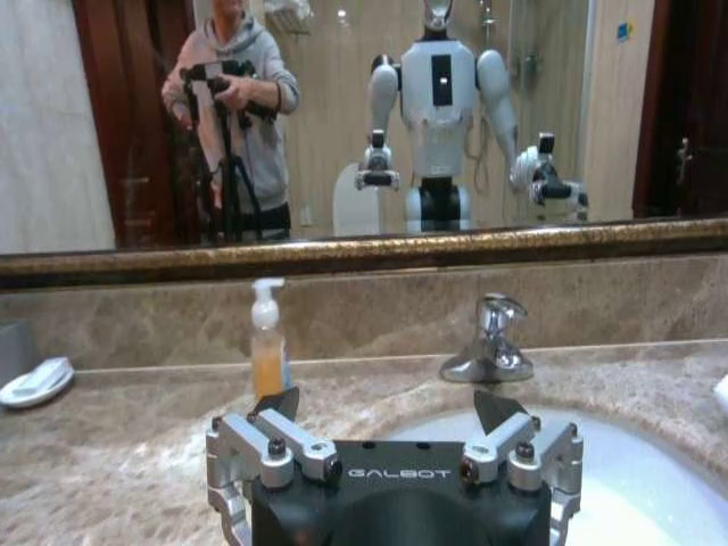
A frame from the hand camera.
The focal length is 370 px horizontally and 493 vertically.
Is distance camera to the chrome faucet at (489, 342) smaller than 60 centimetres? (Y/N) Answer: Y.
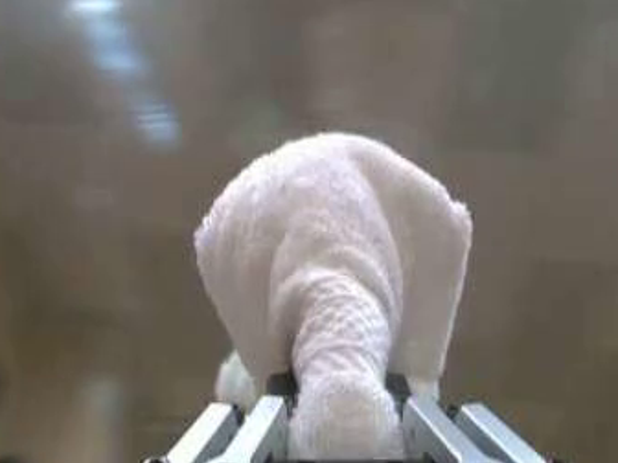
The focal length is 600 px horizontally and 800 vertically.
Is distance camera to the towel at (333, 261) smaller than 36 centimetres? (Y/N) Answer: Y.
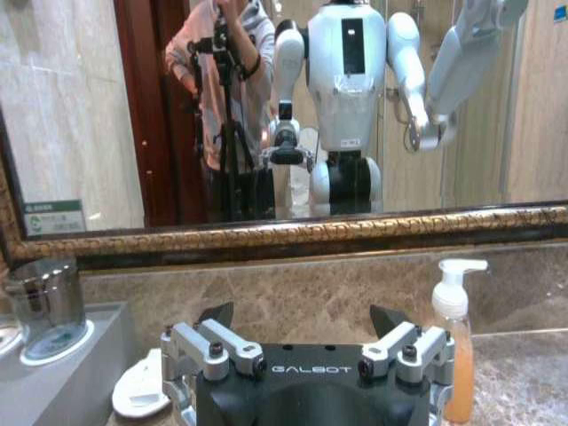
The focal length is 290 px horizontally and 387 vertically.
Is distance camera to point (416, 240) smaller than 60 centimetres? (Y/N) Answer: Y.
